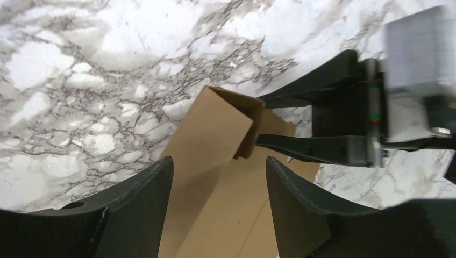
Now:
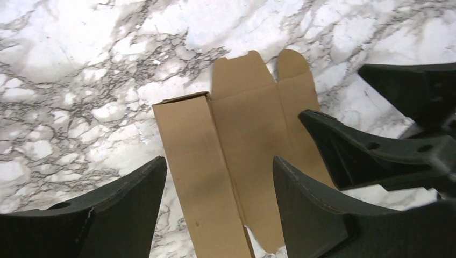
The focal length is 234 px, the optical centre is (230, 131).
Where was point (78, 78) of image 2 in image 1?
[153, 70]
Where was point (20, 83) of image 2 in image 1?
[89, 68]
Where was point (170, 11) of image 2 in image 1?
[249, 17]
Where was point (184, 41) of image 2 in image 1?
[260, 48]
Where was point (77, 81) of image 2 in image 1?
[152, 73]
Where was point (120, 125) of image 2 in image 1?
hidden
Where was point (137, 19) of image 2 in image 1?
[219, 19]
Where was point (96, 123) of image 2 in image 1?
[166, 121]
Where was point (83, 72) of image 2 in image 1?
[158, 65]
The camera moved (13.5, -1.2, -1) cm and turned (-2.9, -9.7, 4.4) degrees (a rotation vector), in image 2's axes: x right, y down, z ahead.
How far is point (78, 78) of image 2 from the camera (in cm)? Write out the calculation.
In image 1: (153, 70)
Lens distortion: small
With the camera's turn undone = (153, 70) rotated by (2.9, 9.7, -4.4) degrees = (190, 64)
Parallax in x = 190 - 78 = 112 px
Pixels from centre = 190 - 230 = -40 px
Depth = (focal length × move right - pixels from centre × move ahead) / parallax = (234 × 13.5 - (-40) × (-1)) / 112 = (3159 - 40) / 112 = 3119 / 112 = 27.8 cm
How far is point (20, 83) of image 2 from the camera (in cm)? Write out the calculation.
In image 1: (89, 68)
Lens distortion: small
With the camera's turn undone = (89, 68) rotated by (2.9, 9.7, -4.4) degrees = (133, 70)
Parallax in x = 133 - 20 = 113 px
Pixels from centre = 133 - 230 = -97 px
Depth = (focal length × move right - pixels from centre × move ahead) / parallax = (234 × 13.5 - (-97) × (-1)) / 113 = (3159 - 97) / 113 = 3062 / 113 = 27.1 cm
